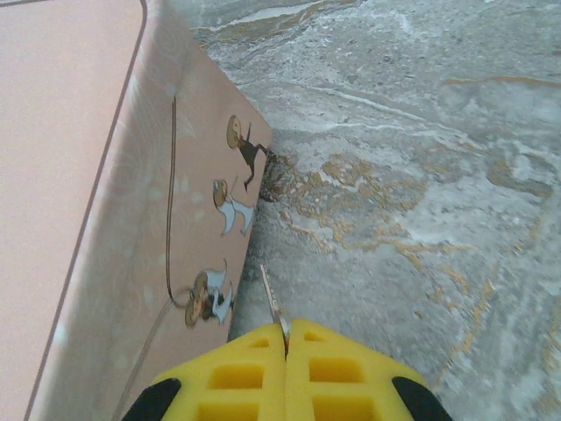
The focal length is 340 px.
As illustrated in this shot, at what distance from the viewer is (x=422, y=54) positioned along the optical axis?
17.0 cm

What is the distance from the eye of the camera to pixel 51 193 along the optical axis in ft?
0.290

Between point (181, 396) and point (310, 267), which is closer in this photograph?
point (181, 396)

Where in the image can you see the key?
(273, 301)

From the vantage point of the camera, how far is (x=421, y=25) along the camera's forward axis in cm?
17.4

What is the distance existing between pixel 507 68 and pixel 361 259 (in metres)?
0.111

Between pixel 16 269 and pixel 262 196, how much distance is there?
0.371 feet

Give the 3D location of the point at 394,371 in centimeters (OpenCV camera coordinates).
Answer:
(2.2, 3.1, 6.5)

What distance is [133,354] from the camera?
0.099m

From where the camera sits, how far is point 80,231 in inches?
3.27

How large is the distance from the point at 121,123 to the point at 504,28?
0.177 m

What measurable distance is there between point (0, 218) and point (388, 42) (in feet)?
0.595

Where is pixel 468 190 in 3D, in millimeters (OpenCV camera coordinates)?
(83, -9, 152)

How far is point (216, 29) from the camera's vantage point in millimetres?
213

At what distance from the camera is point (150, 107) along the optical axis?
0.305ft

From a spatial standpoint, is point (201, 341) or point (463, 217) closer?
point (201, 341)

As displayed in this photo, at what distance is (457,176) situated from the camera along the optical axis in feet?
0.507

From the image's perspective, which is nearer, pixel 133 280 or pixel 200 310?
pixel 133 280
